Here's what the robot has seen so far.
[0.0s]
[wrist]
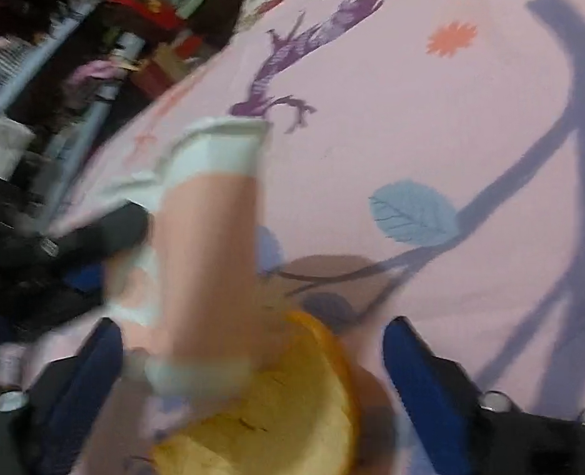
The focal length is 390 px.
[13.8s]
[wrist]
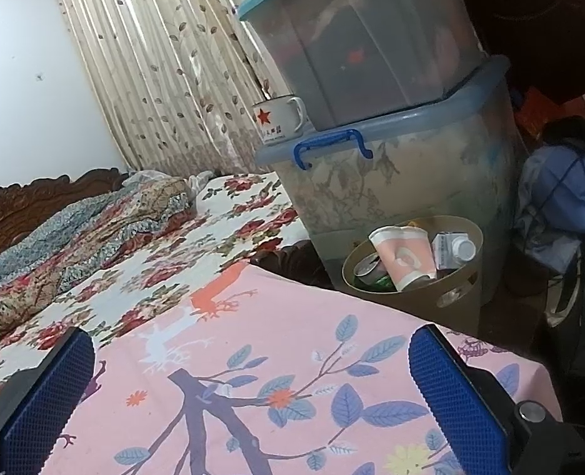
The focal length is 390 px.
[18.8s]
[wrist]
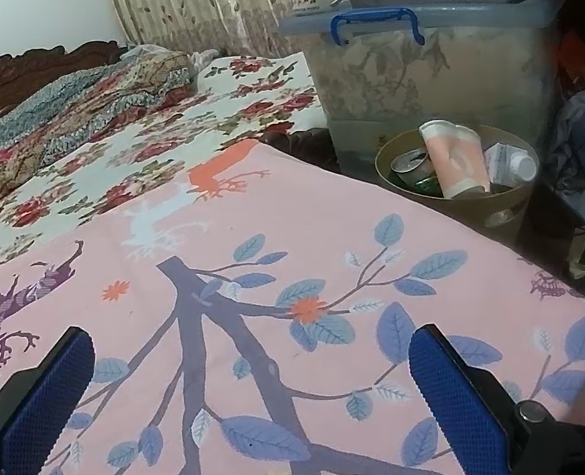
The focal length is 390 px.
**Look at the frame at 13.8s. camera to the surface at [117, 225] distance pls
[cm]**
174 centimeters.

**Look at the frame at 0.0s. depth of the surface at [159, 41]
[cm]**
185 centimeters.

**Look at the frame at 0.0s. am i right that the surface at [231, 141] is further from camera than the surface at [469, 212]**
No.

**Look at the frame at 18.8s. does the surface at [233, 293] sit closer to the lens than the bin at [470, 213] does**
Yes.

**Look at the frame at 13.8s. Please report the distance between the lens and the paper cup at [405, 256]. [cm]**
48 centimeters.

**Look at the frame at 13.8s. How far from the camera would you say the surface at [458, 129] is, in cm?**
53 centimeters.

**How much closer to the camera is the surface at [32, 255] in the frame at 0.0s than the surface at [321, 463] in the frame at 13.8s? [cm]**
15 centimeters.

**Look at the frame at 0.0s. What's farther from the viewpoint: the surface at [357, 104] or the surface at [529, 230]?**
The surface at [357, 104].

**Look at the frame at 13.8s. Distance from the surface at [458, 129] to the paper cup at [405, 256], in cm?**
22 centimeters.

